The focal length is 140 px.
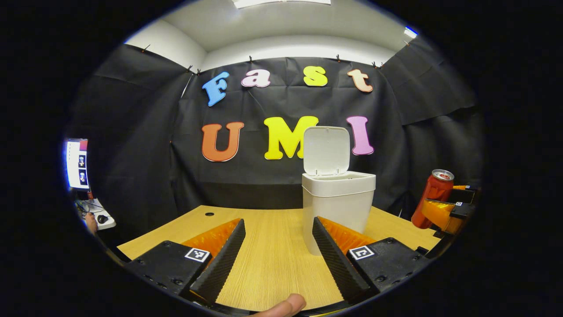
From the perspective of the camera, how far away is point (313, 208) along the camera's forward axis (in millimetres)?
309

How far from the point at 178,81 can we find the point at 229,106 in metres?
0.576

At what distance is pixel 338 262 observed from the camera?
0.066 m

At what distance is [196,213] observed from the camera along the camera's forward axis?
0.584 meters

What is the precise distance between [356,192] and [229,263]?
0.958 ft

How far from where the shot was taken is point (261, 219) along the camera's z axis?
0.587 metres

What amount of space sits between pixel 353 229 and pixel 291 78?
1.029m

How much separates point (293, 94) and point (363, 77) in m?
0.633

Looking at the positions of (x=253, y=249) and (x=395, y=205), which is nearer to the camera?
(x=253, y=249)

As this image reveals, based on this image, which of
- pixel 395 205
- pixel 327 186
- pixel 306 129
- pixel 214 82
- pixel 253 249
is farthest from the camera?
pixel 214 82

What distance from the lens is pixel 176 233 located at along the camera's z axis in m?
0.355

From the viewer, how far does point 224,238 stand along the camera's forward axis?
98 mm

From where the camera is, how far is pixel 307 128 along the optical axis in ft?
1.499

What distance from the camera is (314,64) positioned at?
830 mm

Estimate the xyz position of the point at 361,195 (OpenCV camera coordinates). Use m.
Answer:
(0.190, 0.087, 0.279)

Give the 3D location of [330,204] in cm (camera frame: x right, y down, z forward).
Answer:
(11.2, 10.5, 28.3)

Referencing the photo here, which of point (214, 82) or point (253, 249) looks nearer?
point (253, 249)
